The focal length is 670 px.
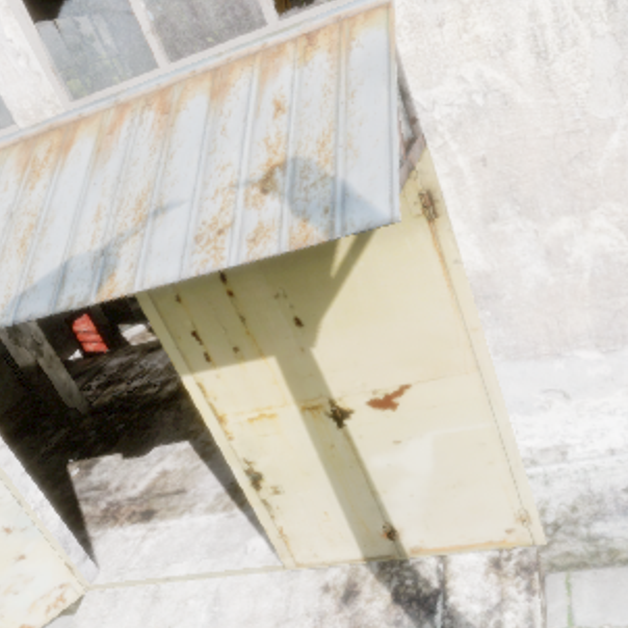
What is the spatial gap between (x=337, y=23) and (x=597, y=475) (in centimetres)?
423

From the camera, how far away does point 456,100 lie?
4575 mm

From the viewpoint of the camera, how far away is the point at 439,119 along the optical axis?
4663mm

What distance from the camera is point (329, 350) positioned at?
228 inches

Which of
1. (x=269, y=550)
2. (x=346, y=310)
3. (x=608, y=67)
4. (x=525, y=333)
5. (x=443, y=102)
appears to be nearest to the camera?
(x=608, y=67)

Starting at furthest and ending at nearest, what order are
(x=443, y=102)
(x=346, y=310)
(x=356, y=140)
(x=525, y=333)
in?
(x=346, y=310), (x=525, y=333), (x=443, y=102), (x=356, y=140)

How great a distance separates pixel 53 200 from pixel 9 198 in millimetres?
492

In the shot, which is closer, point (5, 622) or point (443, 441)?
point (443, 441)

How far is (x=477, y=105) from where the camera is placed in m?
4.54

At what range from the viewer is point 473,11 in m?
4.30

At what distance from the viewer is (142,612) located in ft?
25.4

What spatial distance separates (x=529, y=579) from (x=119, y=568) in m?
5.23

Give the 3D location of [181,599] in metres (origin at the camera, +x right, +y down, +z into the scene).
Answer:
(-1.47, 3.29, 7.63)

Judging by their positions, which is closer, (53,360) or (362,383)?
(362,383)

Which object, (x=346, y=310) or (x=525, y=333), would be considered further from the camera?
(x=346, y=310)

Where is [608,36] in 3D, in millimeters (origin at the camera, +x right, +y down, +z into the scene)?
(1873, -1743, 4128)

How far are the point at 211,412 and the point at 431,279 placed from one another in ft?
8.51

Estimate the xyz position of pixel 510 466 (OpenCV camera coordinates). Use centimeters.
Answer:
(181, 140, 582)

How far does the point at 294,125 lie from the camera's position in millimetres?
4108

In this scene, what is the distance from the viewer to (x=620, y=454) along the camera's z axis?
545 centimetres

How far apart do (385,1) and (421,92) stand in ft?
2.00

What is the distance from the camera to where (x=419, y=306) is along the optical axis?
535cm

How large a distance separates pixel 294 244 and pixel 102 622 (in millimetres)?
6318
